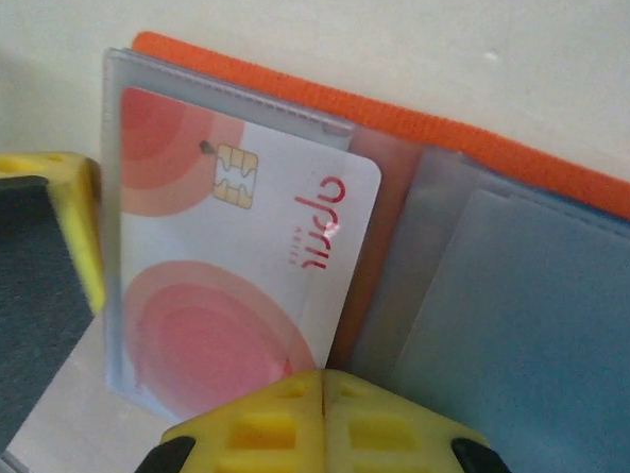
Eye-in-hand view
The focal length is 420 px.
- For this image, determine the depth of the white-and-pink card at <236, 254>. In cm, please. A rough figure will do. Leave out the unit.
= 9
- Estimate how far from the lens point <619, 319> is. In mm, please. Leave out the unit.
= 69
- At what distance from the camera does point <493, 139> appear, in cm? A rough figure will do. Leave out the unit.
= 7
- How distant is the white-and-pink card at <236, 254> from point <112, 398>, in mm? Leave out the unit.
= 95
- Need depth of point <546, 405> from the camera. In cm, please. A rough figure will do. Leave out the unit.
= 8
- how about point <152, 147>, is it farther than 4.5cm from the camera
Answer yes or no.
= yes
